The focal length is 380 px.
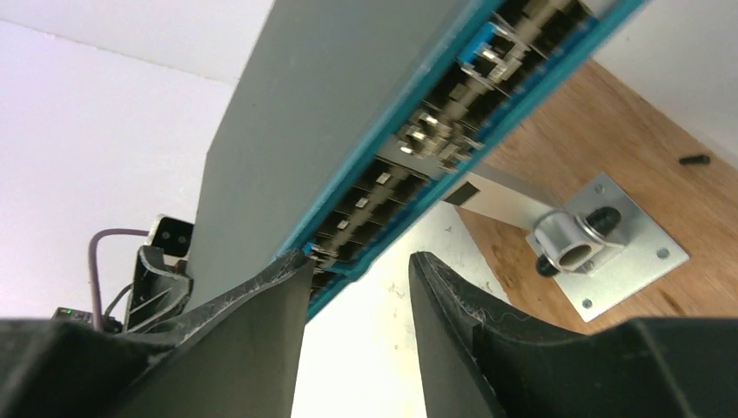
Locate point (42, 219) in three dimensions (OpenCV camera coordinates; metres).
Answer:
(-0.555, 0.018, 0.639)

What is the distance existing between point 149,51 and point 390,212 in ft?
2.515

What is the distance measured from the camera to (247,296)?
91 mm

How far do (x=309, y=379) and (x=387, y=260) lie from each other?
13.32 inches

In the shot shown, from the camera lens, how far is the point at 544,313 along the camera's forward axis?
0.378 meters

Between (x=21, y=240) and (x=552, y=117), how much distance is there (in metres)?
0.819

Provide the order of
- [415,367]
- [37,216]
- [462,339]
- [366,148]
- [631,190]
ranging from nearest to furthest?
[462,339]
[366,148]
[631,190]
[415,367]
[37,216]

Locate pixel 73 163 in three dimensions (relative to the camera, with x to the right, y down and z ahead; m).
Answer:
(-0.522, -0.081, 0.665)

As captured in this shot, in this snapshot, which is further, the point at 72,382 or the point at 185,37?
the point at 185,37

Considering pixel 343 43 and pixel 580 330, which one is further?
pixel 580 330

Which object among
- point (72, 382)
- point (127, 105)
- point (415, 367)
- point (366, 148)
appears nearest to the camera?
point (72, 382)

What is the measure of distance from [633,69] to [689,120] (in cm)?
7.1

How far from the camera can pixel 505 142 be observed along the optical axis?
444mm

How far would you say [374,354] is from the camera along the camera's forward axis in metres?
0.603

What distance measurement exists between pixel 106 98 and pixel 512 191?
746 millimetres

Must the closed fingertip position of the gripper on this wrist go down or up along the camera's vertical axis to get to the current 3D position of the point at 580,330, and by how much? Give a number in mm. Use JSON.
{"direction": "down", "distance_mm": 95}

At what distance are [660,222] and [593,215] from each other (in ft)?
0.184

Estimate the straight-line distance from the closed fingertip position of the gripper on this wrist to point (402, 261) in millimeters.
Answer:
438

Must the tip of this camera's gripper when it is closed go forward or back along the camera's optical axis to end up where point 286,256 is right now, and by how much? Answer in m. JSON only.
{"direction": "back", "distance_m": 0.020}

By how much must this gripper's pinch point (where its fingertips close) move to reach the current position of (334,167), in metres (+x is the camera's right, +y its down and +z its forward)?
(-0.008, -0.033, -0.014)

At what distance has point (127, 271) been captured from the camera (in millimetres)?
708

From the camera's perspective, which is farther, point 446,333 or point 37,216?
point 37,216

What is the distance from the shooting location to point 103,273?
68.7 cm

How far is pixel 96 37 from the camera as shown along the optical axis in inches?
26.46

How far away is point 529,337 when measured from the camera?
6.4 centimetres

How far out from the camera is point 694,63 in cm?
31.2

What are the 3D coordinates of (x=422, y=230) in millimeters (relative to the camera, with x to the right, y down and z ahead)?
(82, 32, 552)
